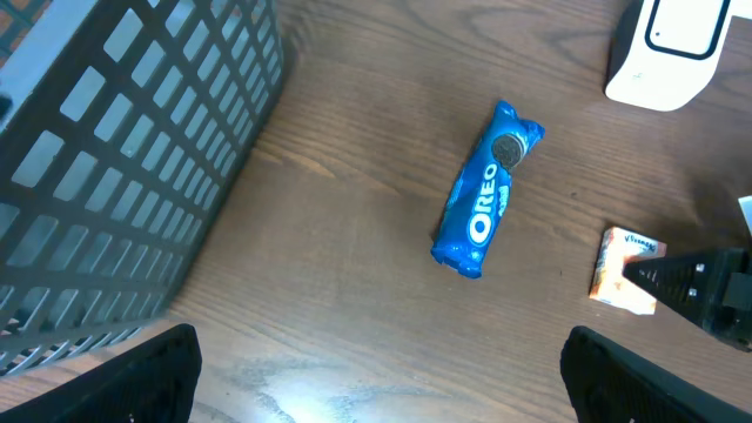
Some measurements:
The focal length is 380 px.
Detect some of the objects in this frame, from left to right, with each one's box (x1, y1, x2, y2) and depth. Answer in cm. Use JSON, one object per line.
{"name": "gray plastic basket", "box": [0, 0, 283, 376], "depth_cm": 21.8}
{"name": "blue Oreo cookie package", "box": [431, 101, 545, 278], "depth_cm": 38.4}
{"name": "white and black device", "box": [605, 0, 752, 112], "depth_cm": 39.2}

